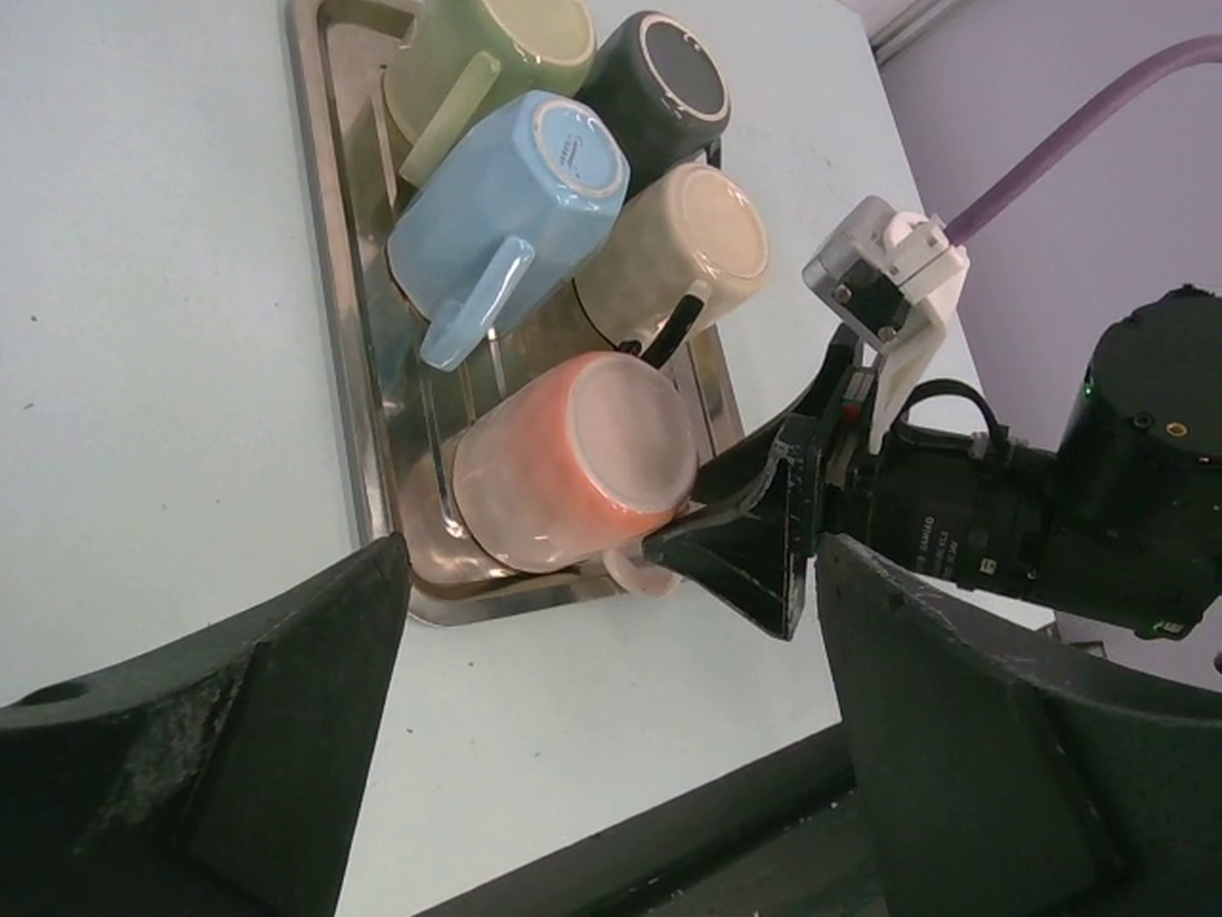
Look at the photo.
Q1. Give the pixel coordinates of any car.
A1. No car in view

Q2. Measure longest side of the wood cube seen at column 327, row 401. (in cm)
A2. Wood cube not visible

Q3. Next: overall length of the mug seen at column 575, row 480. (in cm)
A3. 11.6 cm

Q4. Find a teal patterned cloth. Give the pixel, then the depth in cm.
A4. Not visible

